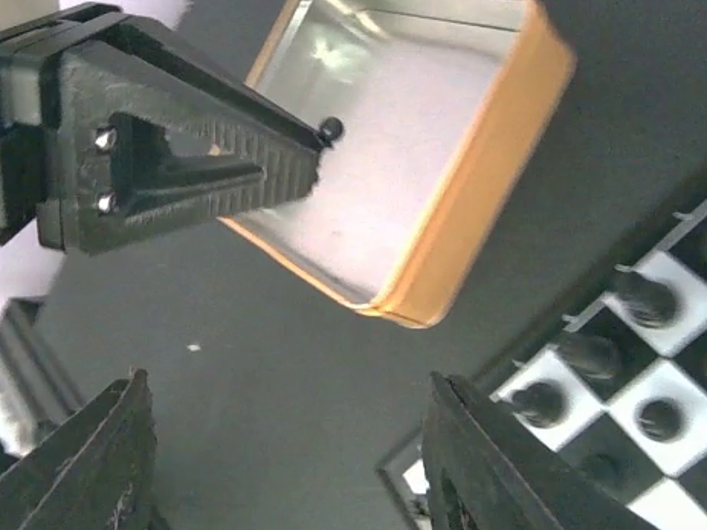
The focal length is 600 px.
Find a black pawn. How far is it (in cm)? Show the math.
Pixel: (648, 300)
Endpoints: (636, 320), (652, 279)
Apparent span = √((652 − 636)² + (320 − 279)²) = 44 px
True span ≈ 1.8 cm
Depth = focal length × true span ÷ apparent span = 600 × 1.8 ÷ 44 = 24.5 cm
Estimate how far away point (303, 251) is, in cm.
40.9
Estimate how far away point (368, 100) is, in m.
0.411
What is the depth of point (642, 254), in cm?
25.4
